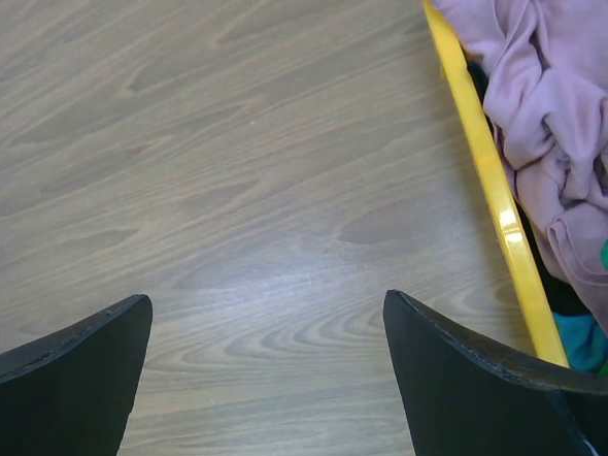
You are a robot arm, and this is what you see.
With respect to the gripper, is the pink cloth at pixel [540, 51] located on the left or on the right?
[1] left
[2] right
2
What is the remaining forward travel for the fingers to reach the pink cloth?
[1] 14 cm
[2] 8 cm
1
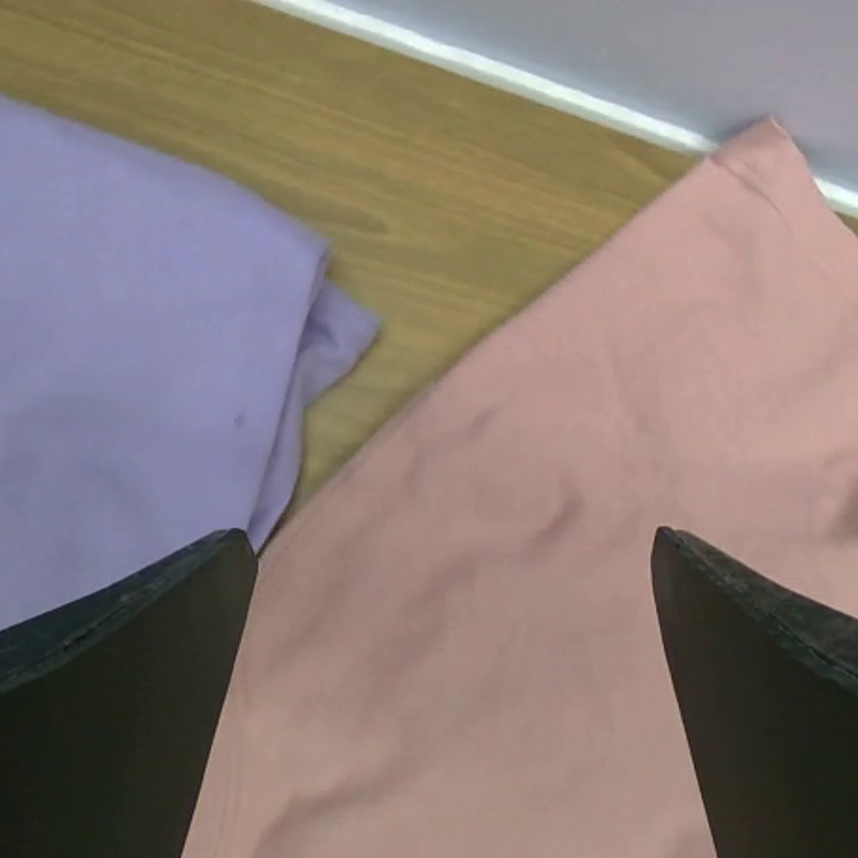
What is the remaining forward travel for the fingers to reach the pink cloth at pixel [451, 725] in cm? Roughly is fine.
2 cm
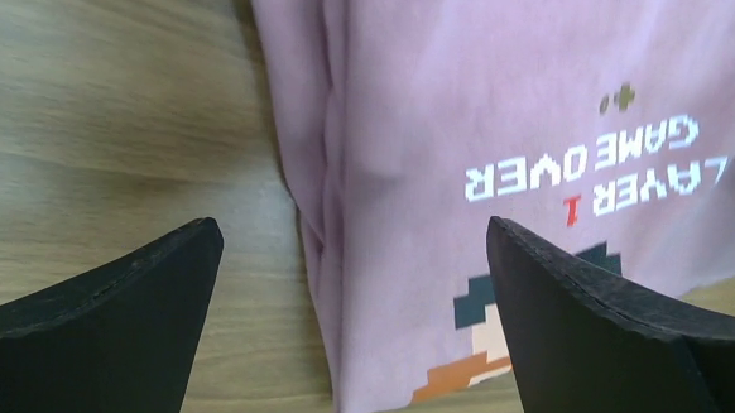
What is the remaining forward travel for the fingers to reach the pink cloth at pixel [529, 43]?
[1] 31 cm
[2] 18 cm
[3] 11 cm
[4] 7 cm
4
